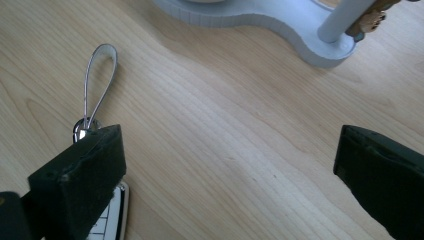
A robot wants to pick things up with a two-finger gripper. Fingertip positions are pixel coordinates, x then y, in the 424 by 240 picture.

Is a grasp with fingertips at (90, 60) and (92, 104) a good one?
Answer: No

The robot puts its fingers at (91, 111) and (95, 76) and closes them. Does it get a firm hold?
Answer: No

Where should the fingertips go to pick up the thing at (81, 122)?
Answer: [[76, 100], [111, 103]]

